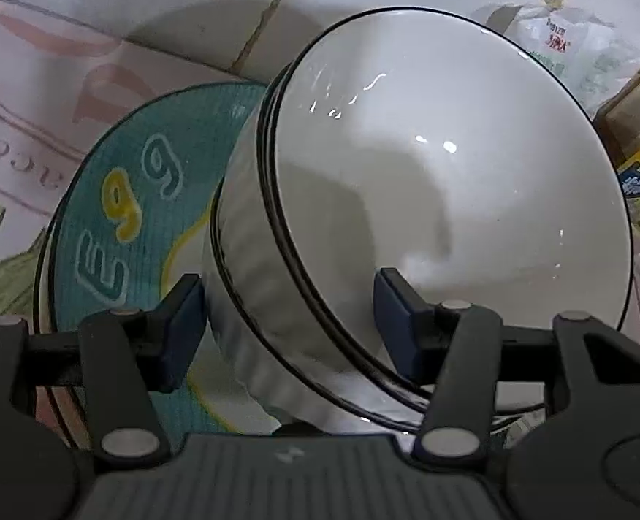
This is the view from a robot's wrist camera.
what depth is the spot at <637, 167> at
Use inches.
13.3 in

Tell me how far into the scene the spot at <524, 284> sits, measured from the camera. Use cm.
17.6 cm

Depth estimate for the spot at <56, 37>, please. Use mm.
239 mm

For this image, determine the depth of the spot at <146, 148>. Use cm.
19.7 cm

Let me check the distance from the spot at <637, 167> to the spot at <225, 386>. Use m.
0.315 m

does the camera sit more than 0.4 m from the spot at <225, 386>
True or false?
false

